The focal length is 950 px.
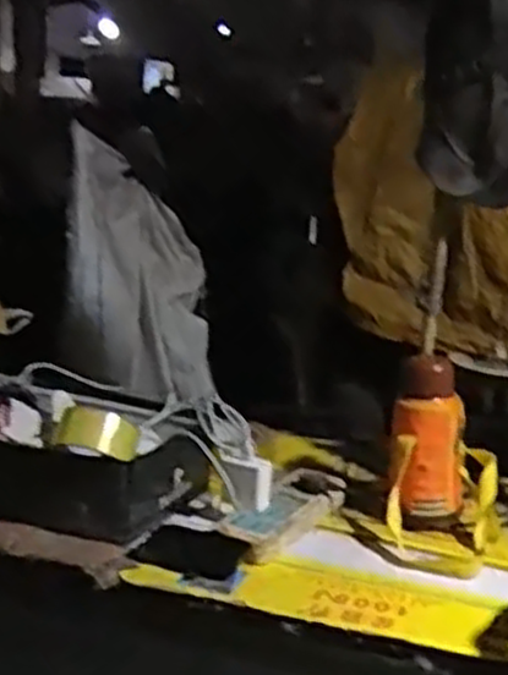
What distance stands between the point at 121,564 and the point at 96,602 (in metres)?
0.05

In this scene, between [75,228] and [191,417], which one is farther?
[75,228]

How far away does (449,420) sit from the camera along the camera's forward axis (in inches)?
43.83

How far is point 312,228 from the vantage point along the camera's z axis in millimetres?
2703

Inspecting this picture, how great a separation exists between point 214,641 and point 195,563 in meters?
0.14

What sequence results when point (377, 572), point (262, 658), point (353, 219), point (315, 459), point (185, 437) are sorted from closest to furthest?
point (262, 658)
point (377, 572)
point (185, 437)
point (315, 459)
point (353, 219)

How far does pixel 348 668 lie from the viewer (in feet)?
2.85

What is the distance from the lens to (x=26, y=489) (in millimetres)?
1079

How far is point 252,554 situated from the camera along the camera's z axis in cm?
102.0

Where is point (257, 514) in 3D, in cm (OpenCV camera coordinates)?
(0.4, 20.5, 109.0)

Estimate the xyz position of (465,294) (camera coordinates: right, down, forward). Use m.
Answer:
(0.559, -0.115, 2.478)

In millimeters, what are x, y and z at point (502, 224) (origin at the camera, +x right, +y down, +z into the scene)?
(609, -278, 2304)

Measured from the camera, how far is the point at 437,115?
1.15 meters

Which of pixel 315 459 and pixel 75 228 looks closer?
pixel 315 459

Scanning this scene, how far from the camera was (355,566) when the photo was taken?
1018mm

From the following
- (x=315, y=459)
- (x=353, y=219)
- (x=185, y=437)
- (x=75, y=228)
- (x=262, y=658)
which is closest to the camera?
(x=262, y=658)

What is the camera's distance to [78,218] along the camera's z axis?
189.8 centimetres

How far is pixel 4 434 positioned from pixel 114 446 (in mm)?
118

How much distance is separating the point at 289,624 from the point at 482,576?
227 mm

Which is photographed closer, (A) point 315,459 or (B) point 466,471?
(B) point 466,471

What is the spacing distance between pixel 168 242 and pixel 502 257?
0.87 meters

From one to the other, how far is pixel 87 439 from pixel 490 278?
162.4cm

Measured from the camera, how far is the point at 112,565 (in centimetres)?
102.0
